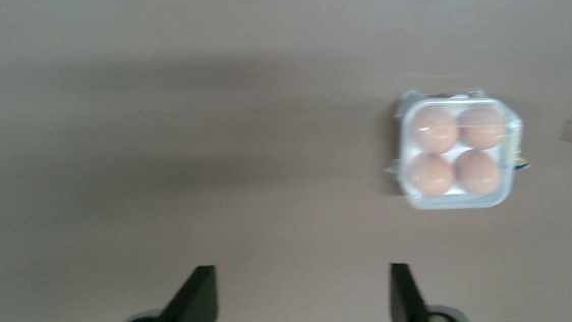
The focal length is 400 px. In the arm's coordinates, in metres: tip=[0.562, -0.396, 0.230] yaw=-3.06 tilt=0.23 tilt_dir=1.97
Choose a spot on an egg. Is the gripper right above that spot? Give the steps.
Egg: at (478, 172)
Going straight down, the gripper lands at: (300, 121)
Gap right in the image ≈ 0.164 m
Gap up in the image ≈ -0.043 m
Image right, in the arm's axes = (cos(yaw), sin(yaw)) = (cos(-3.06), sin(-3.06)) = (-0.997, -0.082)
Image up, in the arm's axes = (-sin(yaw), cos(yaw)) = (0.082, -0.997)
Move = gap right × image right + gap up × image up = 0.164 × (-0.997, -0.082) + (-0.043) × (0.082, -0.997) = (-0.167, 0.029) m
Target = tip + move = (0.562, -0.396) + (-0.167, 0.029) = (0.395, -0.367) m
Distance to move = √((-0.167)² + 0.029²) = 0.169 m
Lined up (within 0.02 m)? 0.169 ≥ 0.02, so no
